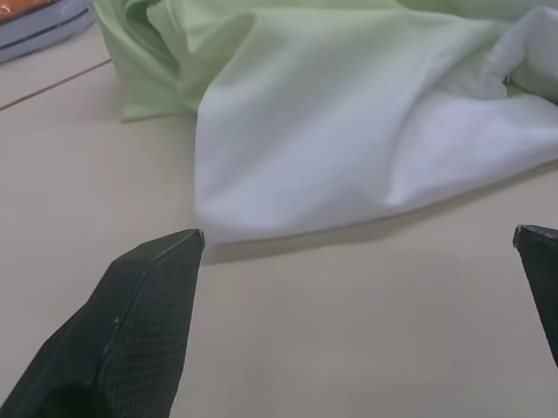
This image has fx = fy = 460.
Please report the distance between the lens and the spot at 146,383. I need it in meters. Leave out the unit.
0.069
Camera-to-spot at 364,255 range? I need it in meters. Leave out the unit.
0.163
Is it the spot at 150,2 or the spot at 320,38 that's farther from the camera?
spot at 150,2
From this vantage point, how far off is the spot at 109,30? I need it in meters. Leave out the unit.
0.250
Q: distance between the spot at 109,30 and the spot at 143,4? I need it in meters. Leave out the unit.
0.024
